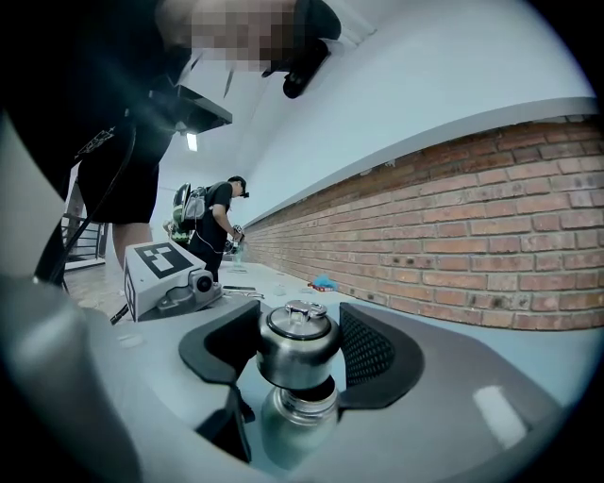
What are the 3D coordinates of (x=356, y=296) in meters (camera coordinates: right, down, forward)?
(0.271, 0.297, 0.657)

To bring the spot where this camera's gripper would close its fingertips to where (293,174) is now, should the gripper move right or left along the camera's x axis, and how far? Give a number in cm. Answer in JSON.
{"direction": "left", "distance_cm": 6.6}

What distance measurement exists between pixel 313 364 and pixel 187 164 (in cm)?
443.5

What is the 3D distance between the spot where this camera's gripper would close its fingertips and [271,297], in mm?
591

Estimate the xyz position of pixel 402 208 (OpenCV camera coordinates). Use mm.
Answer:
(415, -122, 511)

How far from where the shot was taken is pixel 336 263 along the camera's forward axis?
2.602 feet

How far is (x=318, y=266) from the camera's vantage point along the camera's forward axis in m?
0.923

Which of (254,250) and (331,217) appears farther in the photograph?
(254,250)

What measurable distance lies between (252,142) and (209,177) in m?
1.606

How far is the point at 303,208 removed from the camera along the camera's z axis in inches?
44.77

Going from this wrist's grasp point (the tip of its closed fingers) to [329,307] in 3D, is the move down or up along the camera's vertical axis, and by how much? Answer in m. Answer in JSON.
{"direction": "down", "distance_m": 0.239}

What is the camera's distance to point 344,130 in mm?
637

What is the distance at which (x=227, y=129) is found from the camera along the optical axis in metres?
2.081

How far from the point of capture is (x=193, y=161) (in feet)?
9.467

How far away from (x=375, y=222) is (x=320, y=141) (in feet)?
2.030

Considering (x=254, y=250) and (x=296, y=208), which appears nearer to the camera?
(x=296, y=208)

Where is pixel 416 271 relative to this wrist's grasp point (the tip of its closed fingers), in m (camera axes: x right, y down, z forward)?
(0.437, 0.074, 0.336)

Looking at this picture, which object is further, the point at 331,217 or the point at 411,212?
the point at 331,217

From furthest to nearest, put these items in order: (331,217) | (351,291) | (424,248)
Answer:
1. (331,217)
2. (351,291)
3. (424,248)

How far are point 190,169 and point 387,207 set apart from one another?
13.964 ft

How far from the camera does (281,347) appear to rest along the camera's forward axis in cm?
6.7

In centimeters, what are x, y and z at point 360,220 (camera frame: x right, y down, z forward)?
(29.3, -8.8, 68.7)

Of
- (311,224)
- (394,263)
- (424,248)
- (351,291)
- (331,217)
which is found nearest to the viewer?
(424,248)

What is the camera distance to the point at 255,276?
3.520 ft

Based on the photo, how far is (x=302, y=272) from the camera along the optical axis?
1.070 m

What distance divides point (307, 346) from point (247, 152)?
3.552 metres

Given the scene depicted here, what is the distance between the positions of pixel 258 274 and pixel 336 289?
2.298 ft
